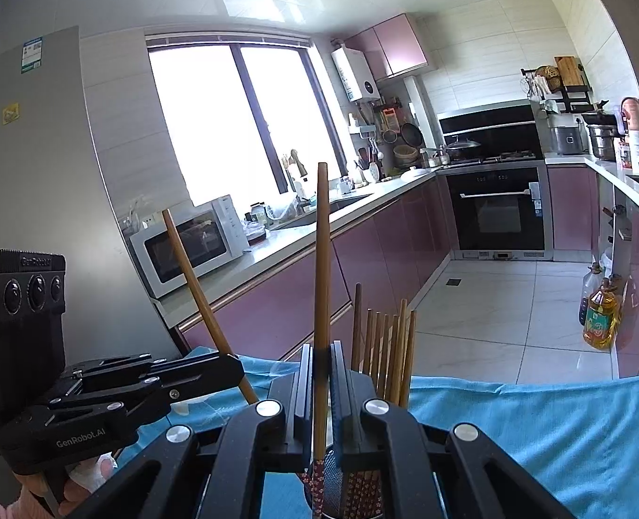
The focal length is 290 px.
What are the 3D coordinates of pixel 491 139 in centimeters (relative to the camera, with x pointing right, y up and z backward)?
(147.3, 106.7, -201.2)

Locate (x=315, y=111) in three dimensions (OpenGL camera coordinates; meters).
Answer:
(-0.029, 1.285, -2.276)

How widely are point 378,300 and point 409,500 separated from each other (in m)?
1.531

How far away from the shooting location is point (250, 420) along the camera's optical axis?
0.233ft

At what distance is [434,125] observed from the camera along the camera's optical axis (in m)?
2.427

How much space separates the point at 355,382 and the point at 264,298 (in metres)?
0.939

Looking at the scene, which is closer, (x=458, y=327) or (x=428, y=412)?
(x=428, y=412)

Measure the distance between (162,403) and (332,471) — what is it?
6.82 inches

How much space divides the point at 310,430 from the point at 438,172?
94.24 inches

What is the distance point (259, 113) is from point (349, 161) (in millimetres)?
904

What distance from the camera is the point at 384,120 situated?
2.532 metres

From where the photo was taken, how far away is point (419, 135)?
2558 millimetres

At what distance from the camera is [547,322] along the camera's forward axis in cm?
123.6

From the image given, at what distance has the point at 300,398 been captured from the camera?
0.269ft

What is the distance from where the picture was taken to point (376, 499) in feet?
0.590

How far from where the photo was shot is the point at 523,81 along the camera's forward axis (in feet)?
5.475

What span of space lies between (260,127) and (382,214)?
3.403 ft

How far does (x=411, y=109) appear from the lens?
8.232 ft

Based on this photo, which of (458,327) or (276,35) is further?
(276,35)

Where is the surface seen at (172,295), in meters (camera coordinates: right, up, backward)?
(-0.533, -0.122, -0.946)

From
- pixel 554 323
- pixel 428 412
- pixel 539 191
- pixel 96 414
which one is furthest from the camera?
pixel 539 191

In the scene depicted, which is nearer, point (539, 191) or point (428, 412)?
point (428, 412)

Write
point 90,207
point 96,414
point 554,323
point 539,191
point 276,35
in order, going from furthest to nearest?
1. point 276,35
2. point 539,191
3. point 554,323
4. point 90,207
5. point 96,414
